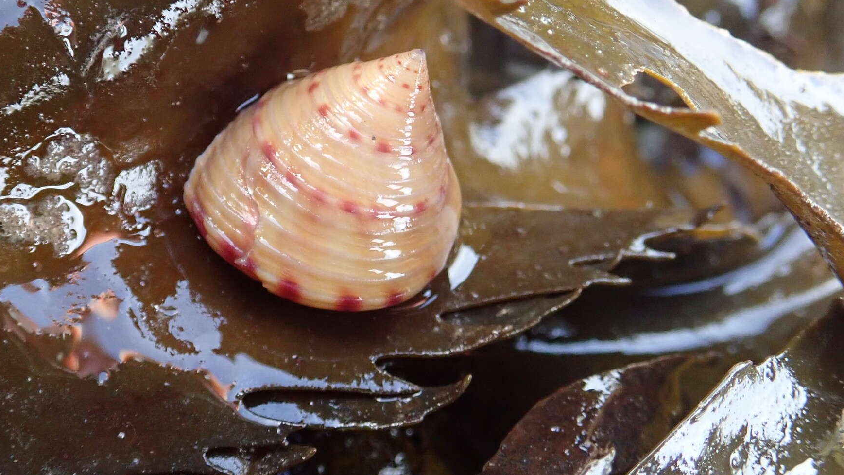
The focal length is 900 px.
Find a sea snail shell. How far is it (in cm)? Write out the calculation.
Position in the image: (334, 187)
Edges: (202, 235), (443, 147)
Apparent span = √((443 - 202)² + (235 - 147)²) = 257 px
Physical span ≈ 2.2 cm
Distance = focal length · physical span / apparent span = 900 · 2.2 / 257 = 7.7 cm
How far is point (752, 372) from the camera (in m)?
0.080
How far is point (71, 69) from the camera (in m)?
0.073
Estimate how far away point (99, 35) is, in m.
0.073
